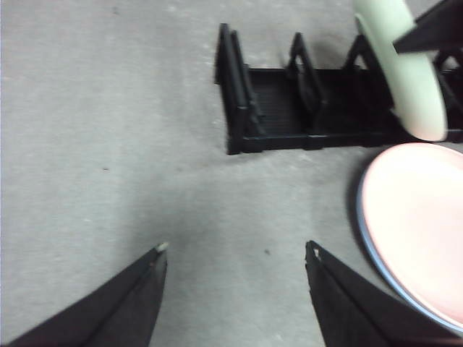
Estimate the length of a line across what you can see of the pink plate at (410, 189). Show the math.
Real size ≈ 17.4 cm
Opposite edges: (410, 143), (410, 302)
Apparent size = 302 - 143 = 159 px
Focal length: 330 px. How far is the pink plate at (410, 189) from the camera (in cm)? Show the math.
Depth = focal length × real size / apparent size = 330 × 17.4 / 159 = 36.1 cm
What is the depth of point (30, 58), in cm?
38.8
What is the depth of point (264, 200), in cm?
34.7
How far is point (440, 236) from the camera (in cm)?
35.8
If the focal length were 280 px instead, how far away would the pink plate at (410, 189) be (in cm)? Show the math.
Depth = focal length × real size / apparent size = 280 × 17.4 / 159 = 30.6 cm
